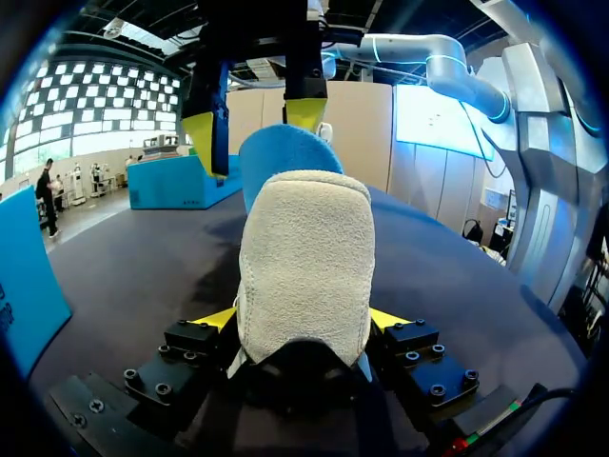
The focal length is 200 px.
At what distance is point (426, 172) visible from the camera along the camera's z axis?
2.021m

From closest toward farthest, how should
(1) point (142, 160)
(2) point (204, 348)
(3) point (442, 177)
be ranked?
1. (2) point (204, 348)
2. (3) point (442, 177)
3. (1) point (142, 160)

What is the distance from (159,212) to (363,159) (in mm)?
2100

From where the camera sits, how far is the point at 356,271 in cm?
8.0

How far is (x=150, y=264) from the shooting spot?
0.702 feet

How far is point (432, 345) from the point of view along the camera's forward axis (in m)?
0.066

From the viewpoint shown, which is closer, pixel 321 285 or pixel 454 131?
pixel 321 285

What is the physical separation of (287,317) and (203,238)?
0.933 feet

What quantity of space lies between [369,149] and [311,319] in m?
2.296

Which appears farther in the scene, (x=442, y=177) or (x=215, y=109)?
(x=442, y=177)

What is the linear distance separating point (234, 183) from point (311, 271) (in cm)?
68.0

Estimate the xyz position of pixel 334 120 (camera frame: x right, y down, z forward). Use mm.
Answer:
(354, -1267, 1994)

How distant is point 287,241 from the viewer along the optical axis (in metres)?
0.079

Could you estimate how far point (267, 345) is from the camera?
0.072 m

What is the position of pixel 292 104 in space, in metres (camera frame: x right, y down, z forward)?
(-0.005, -0.065, 0.087)

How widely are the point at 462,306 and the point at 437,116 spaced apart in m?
2.034

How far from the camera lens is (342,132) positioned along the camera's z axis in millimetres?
2025

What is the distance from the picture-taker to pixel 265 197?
82 mm

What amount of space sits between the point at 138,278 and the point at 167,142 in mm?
4252

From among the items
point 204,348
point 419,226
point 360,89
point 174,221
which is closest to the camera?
point 204,348

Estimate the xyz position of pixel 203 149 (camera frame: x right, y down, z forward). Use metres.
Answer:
(-0.053, -0.044, 0.090)

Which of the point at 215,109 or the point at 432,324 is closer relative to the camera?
the point at 215,109

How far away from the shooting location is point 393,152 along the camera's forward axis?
6.469ft
